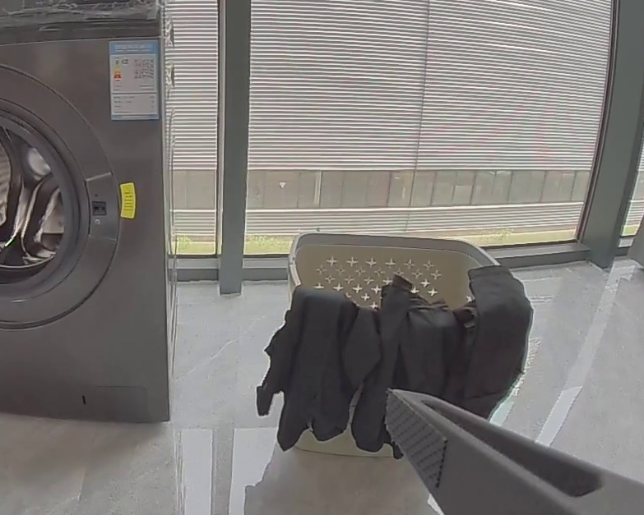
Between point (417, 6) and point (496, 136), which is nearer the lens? point (417, 6)
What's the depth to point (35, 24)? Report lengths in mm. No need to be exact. approx. 416 mm
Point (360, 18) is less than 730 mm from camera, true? no
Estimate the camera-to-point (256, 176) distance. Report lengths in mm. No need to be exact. approx. 1298 mm
